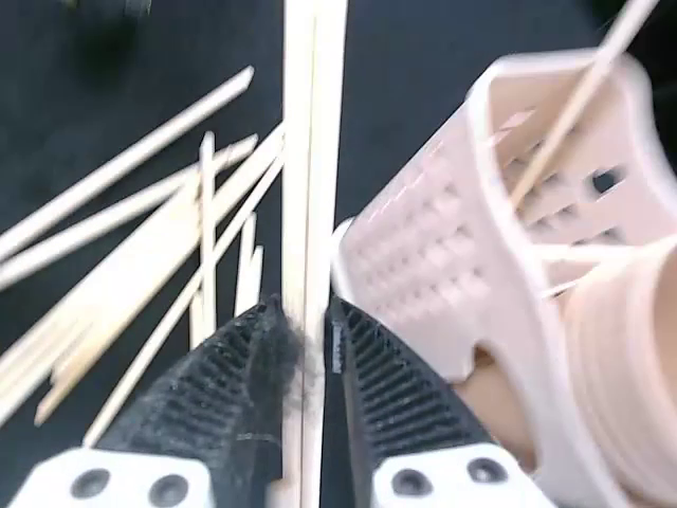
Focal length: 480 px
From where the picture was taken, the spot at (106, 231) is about 10.1 inches away.
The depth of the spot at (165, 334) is 9.9 inches.
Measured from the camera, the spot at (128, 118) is 10.9 inches away.
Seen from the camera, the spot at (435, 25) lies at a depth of 14.2 inches.
